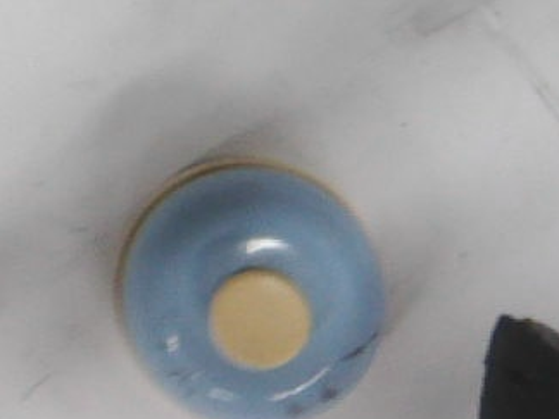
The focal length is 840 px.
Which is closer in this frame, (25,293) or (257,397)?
(257,397)

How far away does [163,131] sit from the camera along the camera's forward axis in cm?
19.6

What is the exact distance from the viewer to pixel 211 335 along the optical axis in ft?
0.53

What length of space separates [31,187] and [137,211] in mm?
25

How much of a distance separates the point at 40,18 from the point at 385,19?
81 mm

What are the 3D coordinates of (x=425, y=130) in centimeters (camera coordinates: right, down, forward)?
(3.5, -1.9, 20.4)

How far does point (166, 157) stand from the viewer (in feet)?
0.65

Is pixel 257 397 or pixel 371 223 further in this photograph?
pixel 371 223

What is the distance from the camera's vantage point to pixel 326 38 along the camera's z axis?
0.20m

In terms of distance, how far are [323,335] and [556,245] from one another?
2.99 inches

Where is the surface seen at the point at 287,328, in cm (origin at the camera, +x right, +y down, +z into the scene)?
(0.1, 2.2, 15.8)

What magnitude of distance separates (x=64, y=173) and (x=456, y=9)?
0.10 metres

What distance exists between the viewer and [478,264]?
20.8 centimetres

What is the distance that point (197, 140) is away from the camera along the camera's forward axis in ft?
0.65

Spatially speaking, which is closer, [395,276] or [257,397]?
[257,397]

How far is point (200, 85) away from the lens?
196mm

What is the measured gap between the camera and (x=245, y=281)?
0.16 m

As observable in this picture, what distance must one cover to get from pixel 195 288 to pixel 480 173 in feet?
0.27

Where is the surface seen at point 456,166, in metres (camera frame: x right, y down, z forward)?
(0.042, -0.010, 0.205)

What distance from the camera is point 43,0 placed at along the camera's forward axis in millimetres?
191
